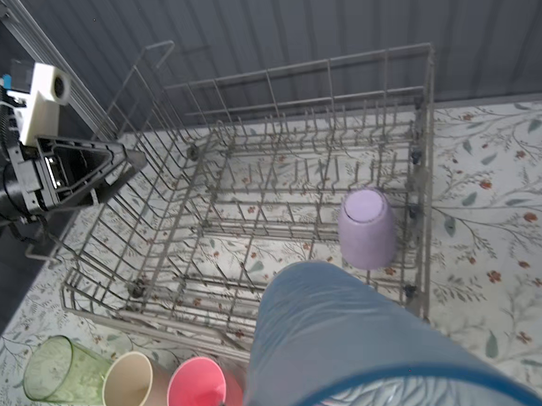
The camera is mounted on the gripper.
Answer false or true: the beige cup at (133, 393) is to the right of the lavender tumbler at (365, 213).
False.
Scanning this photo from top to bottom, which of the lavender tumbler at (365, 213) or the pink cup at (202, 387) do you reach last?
The pink cup.
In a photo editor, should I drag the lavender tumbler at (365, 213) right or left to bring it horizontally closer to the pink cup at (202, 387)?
Left.
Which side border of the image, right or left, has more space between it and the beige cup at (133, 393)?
Right.
